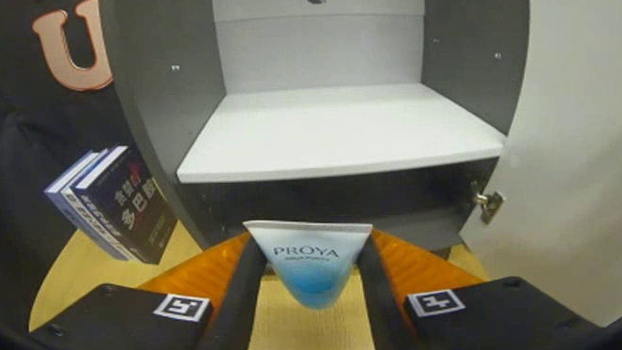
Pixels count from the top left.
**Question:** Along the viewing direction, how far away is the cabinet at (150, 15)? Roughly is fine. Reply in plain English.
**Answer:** It's about 23 cm away.

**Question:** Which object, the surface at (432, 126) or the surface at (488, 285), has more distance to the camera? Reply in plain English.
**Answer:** That would be the surface at (432, 126).

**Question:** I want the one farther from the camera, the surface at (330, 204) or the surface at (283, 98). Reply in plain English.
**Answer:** I'd go with the surface at (330, 204).

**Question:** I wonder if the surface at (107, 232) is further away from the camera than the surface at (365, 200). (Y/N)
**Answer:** N

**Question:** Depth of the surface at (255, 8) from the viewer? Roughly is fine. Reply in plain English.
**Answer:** Around 45 cm.

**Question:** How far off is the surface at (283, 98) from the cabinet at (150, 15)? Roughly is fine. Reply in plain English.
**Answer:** ~29 cm

